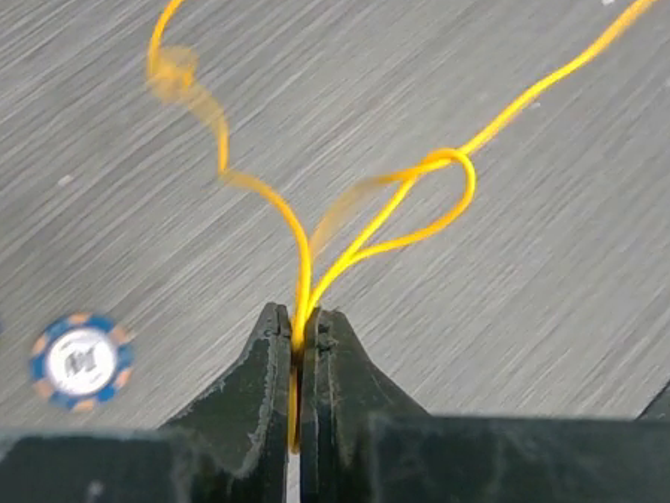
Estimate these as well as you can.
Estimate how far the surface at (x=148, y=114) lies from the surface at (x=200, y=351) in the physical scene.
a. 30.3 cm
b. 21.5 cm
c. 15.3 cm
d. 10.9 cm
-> d
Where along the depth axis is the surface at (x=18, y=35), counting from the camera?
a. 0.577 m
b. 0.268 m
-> b
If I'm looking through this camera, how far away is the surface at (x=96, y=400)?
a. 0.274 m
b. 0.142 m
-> a
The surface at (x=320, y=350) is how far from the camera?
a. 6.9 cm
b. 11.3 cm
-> b
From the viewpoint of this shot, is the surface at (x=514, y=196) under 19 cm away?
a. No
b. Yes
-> a
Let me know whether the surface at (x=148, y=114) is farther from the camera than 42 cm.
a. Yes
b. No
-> b
